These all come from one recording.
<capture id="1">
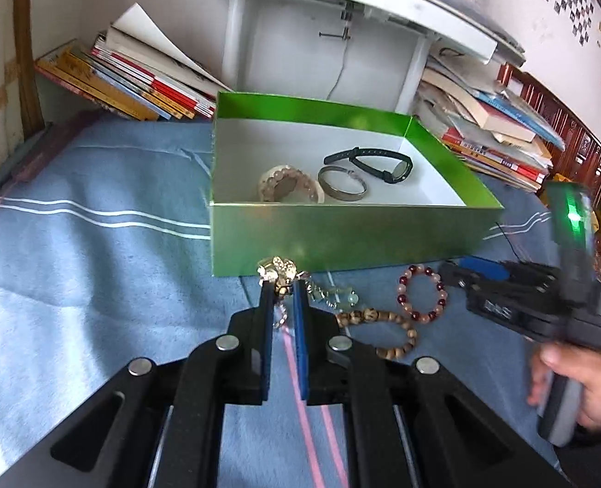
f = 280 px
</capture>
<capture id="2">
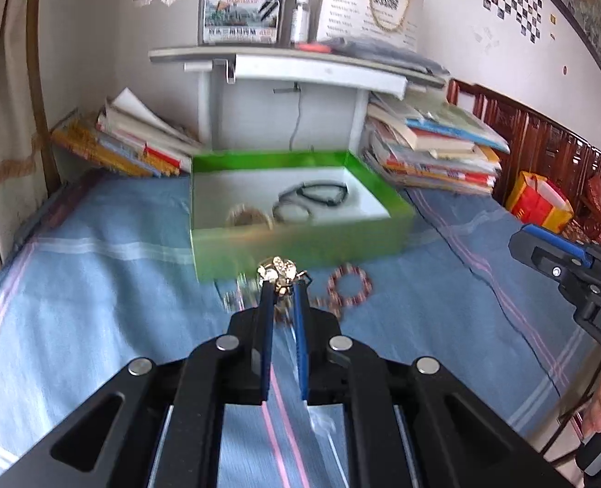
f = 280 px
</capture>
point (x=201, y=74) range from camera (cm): 44.5
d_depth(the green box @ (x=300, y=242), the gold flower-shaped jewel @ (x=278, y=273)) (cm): 17.0
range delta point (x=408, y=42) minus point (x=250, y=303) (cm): 16.1
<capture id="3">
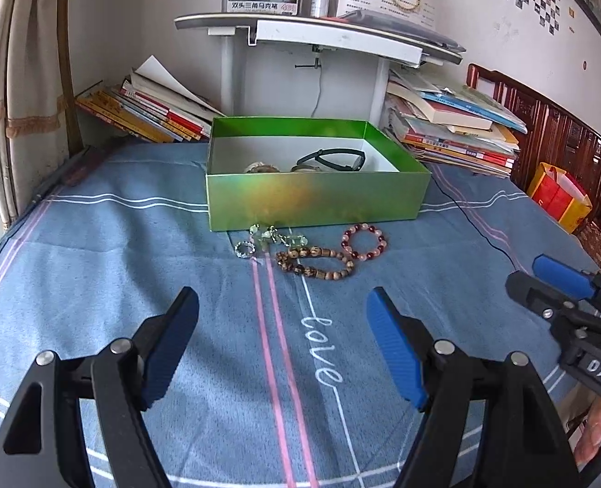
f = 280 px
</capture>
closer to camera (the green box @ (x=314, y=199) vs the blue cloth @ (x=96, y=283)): blue cloth
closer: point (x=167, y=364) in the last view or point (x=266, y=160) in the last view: point (x=167, y=364) in the last view
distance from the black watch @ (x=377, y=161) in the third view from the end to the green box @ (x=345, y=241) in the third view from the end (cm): 20.3
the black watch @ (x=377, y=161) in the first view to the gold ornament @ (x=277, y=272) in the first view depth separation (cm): 22.3
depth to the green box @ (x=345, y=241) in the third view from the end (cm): 20.4
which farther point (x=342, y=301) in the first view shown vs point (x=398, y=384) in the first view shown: point (x=342, y=301) in the first view shown
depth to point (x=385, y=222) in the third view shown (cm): 36.2
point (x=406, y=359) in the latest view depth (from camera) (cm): 7.8
